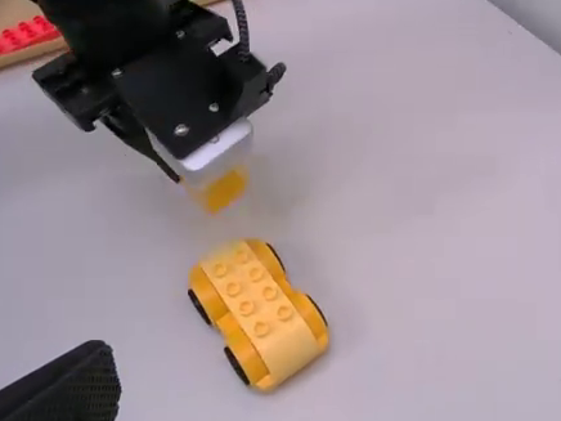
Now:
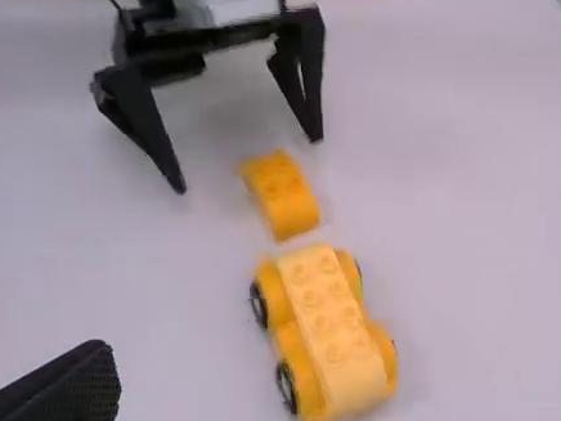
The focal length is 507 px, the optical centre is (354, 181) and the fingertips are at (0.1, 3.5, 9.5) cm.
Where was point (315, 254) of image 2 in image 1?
[231, 250]
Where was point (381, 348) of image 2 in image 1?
[302, 311]
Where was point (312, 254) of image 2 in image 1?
[228, 251]
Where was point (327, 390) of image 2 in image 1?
[264, 359]
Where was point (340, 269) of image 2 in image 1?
[255, 256]
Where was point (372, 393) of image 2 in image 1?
[304, 352]
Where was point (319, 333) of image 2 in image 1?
[245, 314]
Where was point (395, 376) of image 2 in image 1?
[325, 334]
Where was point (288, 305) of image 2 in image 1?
[220, 298]
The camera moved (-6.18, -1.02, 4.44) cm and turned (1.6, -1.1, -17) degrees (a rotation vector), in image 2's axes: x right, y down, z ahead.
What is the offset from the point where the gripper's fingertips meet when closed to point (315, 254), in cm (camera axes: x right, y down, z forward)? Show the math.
In image 1: (231, 250)
Lens distortion: small
Corrected for the turn = (231, 250) rotated by (-1.6, 1.1, 17) degrees = (224, 226)
Parallax in x = 224 − 315 = -91 px
Pixels from centre = 224 − 354 = -130 px
Depth = (focal length × move right − pixels from centre × move ahead) ÷ parallax = (507 × (-6.18) − (-130) × 4.44) ÷ (-91) = (-3133.26 − (-577.2)) ÷ (-91) = -2556.06 ÷ (-91) = 28.1 cm
Right of the camera = (x − centre x) × depth ÷ focal length = (315 − 354) × 28.1 ÷ 507 = -2.2 cm
Down from the camera = (y − centre y) × depth ÷ focal length = (254 − 181) × 28.1 ÷ 507 = 4.0 cm
Offset = (right, down, depth) − fingertips = (-2.2, 4.0, 28.1) − (0.1, 3.5, 9.5) = (-2.3, 0.5, 18.6) cm
Between the fingers? no
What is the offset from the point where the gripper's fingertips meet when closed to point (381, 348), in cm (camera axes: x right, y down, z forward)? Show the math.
In image 1: (302, 311)
Lens distortion: small
Corrected for the turn = (302, 311) rotated by (-1.6, 1.1, 17) degrees = (273, 306)
Parallax in x = 273 − 381 = -108 px
Pixels from centre = 273 − 354 = -81 px
Depth = (focal length × move right − pixels from centre × move ahead) ÷ parallax = (507 × (-6.18) − (-81) × 4.44) ÷ (-108) = (-3133.26 − (-359.64)) ÷ (-108) = -2773.62 ÷ (-108) = 25.7 cm
Right of the camera = (x − centre x) × depth ÷ focal length = (381 − 354) × 25.7 ÷ 507 = 1.4 cm
Down from the camera = (y − centre y) × depth ÷ focal length = (348 − 181) × 25.7 ÷ 507 = 8.5 cm
Offset = (right, down, depth) − fingertips = (1.4, 8.5, 25.7) − (0.1, 3.5, 9.5) = (1.3, 5.0, 16.2) cm
Between the fingers? no
